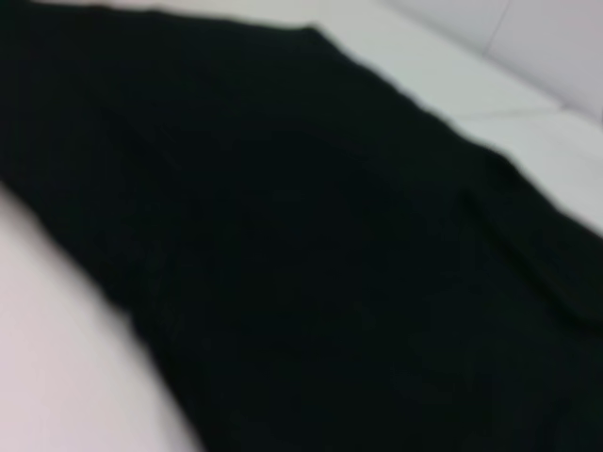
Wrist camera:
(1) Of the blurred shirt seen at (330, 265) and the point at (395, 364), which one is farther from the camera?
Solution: That's the blurred shirt seen at (330, 265).
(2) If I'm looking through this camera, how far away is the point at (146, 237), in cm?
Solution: About 34.3cm from the camera.
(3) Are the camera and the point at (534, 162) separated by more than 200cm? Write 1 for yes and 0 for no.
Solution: 0
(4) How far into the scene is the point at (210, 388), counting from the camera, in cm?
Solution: Approximately 27.2cm.
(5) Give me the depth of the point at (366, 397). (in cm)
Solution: Roughly 29.7cm from the viewpoint.
